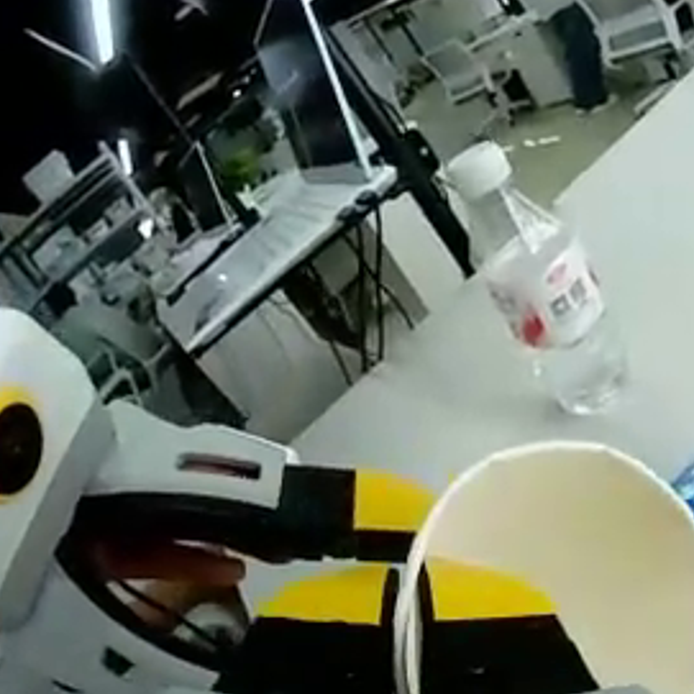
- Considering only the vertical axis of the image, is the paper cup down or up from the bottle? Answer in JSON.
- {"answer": "down"}
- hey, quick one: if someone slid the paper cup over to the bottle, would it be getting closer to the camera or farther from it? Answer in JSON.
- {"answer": "farther"}
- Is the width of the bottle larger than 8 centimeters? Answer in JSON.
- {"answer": false}
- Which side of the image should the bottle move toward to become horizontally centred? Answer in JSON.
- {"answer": "left"}
